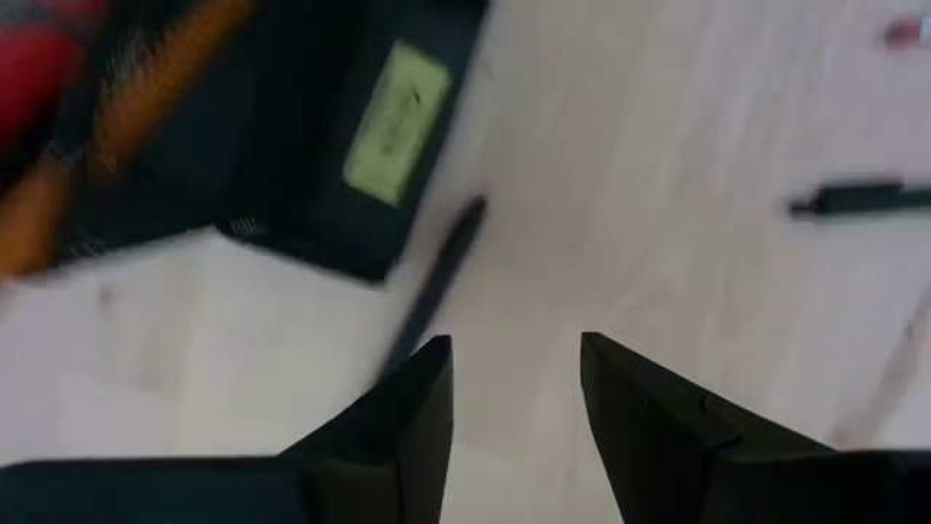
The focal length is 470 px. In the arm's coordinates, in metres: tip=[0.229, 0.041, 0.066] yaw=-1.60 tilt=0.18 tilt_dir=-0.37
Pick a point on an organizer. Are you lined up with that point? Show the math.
Organizer: pixel (313, 146)
Where the gripper would land: (484, 282)
Gap right in the picture ≈ -0.062 m
Gap up in the picture ≈ 0.051 m
Picture right, in the arm's axes = (cos(yaw), sin(yaw)) = (cos(-1.60), sin(-1.60)) = (-0.029, -1.000)
Picture up, in the arm's axes = (-sin(yaw), cos(yaw)) = (1.000, -0.029)
Move = gap right · picture right + gap up · picture up = -0.062 · (-0.029, -1.000) + 0.051 · (1.000, -0.029) = (0.053, 0.061) m
Target = tip + move = (0.229, 0.041) + (0.053, 0.061) = (0.282, 0.102) m
Distance to move = √(0.053² + 0.061²) = 0.081 m
Lined up (within 0.02 m)? 0.081 ≥ 0.02, so no
